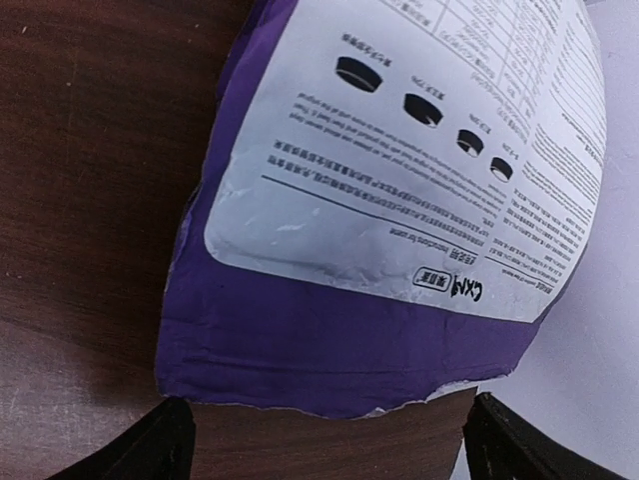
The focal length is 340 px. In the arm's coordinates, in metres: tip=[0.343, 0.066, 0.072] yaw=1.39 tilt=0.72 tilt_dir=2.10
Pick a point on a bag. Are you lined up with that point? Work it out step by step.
Bag: pixel (382, 237)
Where the gripper would land if lowered vertically: (271, 376)
Error right in the image ~ 0.040 m
Error up in the image ~ 0.056 m
Image right, in the arm's axes = (cos(yaw), sin(yaw)) = (cos(1.39), sin(1.39)) = (0.180, 0.984)
Image up, in the arm's axes = (-sin(yaw), cos(yaw)) = (-0.984, 0.180)
Move = error right * image right + error up * image up = 0.040 * (0.180, 0.984) + 0.056 * (-0.984, 0.180) = (-0.048, 0.049) m
Goal = tip + move = (0.343, 0.066) + (-0.048, 0.049) = (0.295, 0.115) m
Distance to move = sqrt((-0.048)**2 + 0.049**2) = 0.069 m
Lined up (within 0.02 m)? 0.069 >= 0.02, so no
